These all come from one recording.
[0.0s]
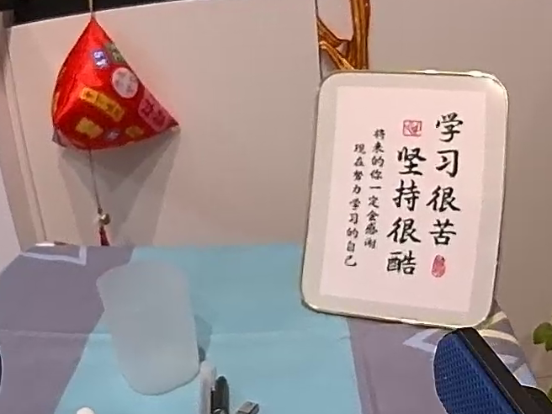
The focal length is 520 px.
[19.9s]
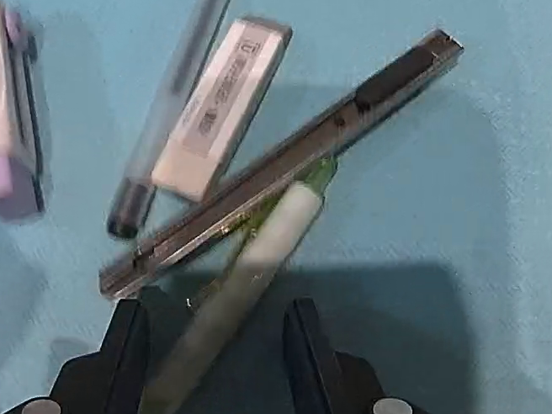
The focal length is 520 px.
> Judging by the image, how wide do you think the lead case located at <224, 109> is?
1.8 centimeters
